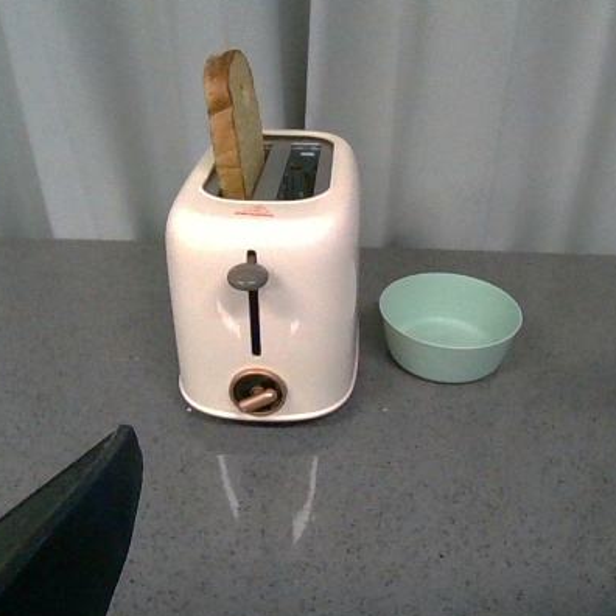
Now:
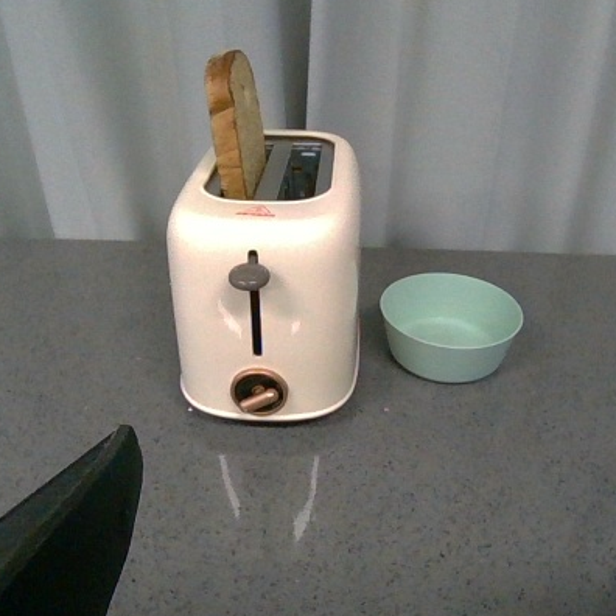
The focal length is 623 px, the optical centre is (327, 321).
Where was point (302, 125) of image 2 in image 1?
[301, 124]
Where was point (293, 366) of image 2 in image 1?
[291, 366]
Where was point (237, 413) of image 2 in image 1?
[236, 413]
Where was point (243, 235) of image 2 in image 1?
[242, 235]
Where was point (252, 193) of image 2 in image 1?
[251, 193]
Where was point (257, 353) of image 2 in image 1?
[256, 354]
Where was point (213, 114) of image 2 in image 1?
[212, 114]
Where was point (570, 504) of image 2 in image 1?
[569, 504]
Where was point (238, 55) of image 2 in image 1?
[237, 54]
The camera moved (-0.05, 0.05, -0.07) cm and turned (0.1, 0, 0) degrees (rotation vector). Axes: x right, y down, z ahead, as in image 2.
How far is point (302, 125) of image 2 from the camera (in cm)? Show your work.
In image 1: (301, 124)
Lens distortion: small
With the camera's turn undone = (301, 124) rotated by (-0.1, 0, 0) degrees = (301, 125)
Parallax in x = 301 - 302 = -1 px, too small to triangulate
Depth ≈ 65.6 cm
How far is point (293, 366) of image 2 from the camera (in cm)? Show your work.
In image 1: (291, 366)
Lens distortion: small
With the camera's turn undone = (291, 366) rotated by (-0.1, 0, 0) degrees = (291, 367)
Parallax in x = 291 - 293 = -2 px, too small to triangulate
Depth ≈ 41.9 cm
